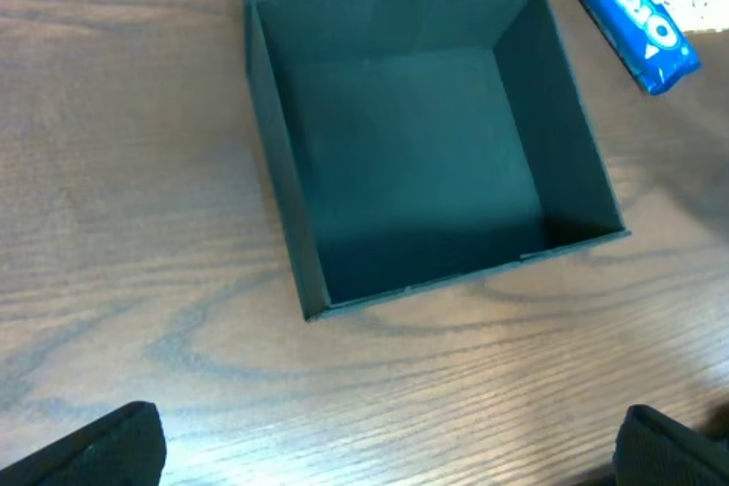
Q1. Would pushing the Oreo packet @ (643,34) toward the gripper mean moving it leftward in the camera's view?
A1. yes

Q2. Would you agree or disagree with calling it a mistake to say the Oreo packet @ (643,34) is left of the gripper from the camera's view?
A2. agree

